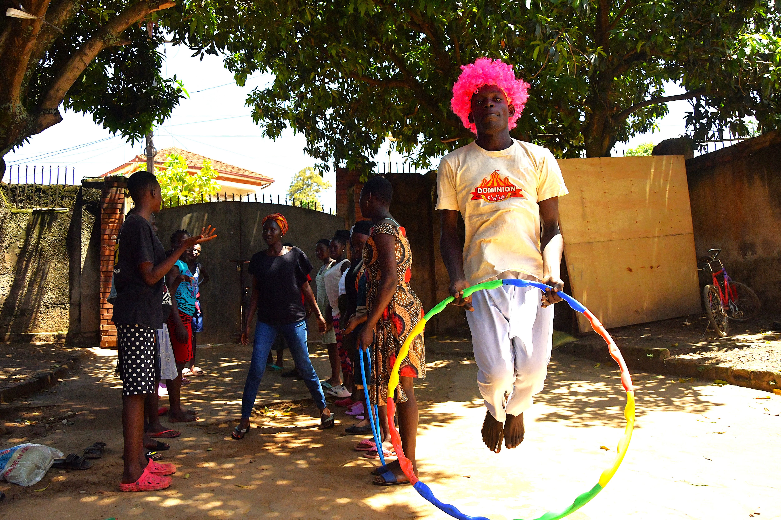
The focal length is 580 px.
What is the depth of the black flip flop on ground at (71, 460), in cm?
427.3
